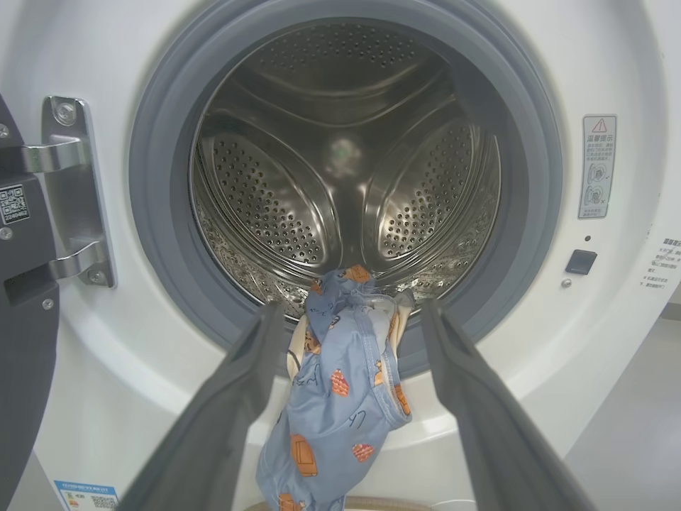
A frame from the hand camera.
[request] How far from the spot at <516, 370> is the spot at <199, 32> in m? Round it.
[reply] 0.38m
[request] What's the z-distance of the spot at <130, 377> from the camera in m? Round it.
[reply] 0.30m
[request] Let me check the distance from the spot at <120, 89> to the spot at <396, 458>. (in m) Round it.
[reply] 0.40m
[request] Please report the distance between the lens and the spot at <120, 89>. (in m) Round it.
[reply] 0.21m
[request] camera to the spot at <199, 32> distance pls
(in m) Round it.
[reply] 0.20m
